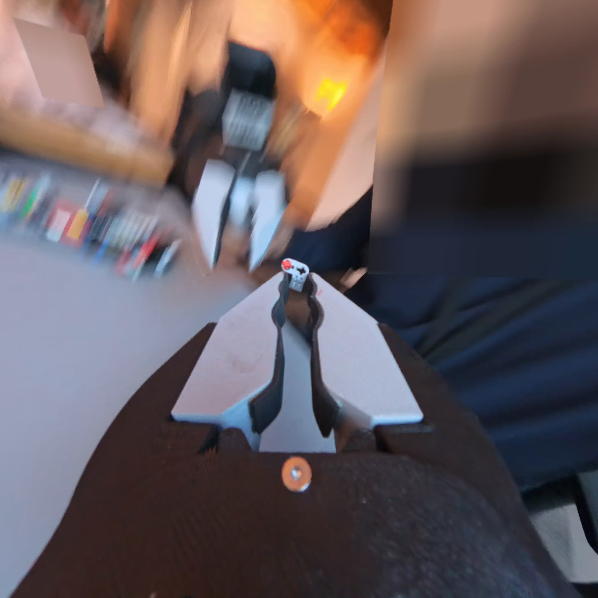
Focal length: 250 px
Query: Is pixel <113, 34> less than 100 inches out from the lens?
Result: Yes.
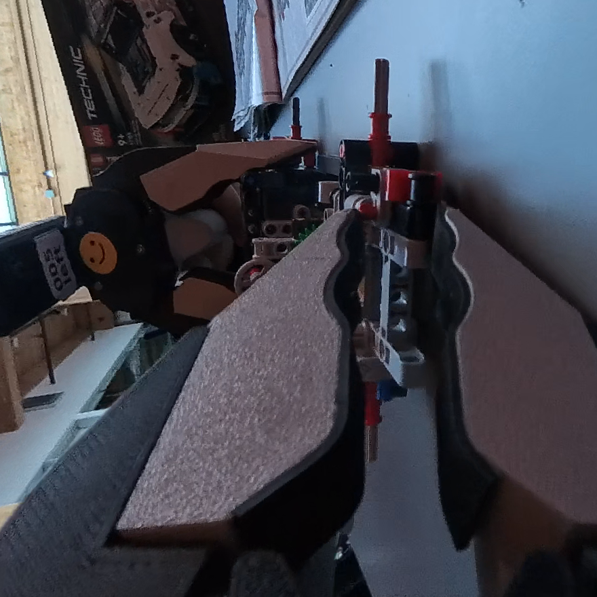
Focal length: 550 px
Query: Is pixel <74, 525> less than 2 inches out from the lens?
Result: No.
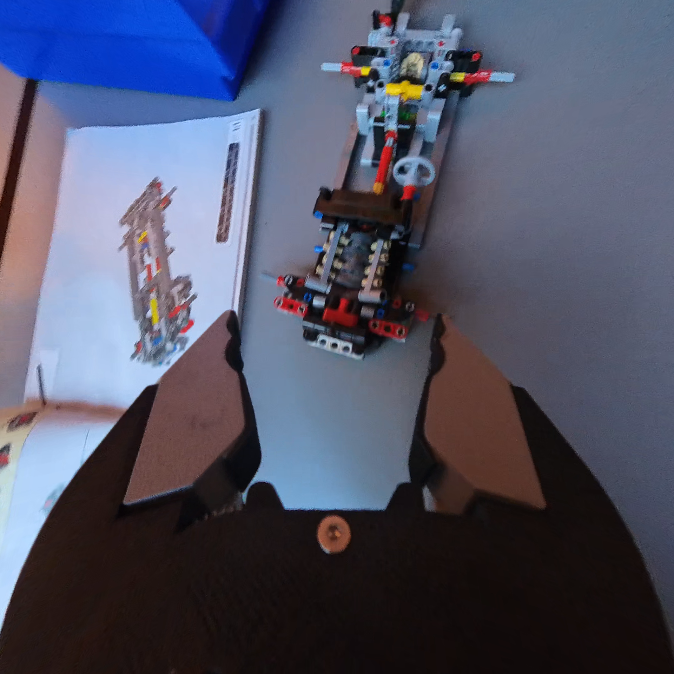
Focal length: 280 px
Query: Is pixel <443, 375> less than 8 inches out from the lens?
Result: Yes.
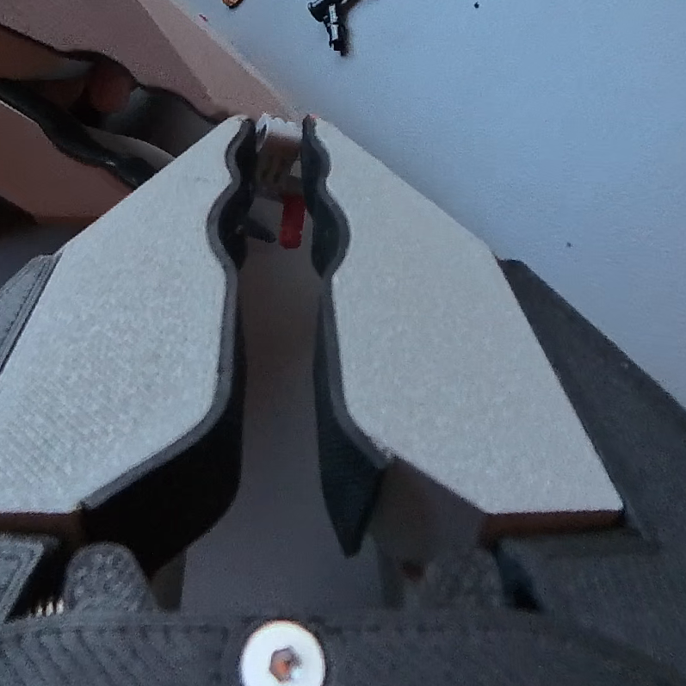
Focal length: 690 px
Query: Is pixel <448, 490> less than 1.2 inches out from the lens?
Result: No.
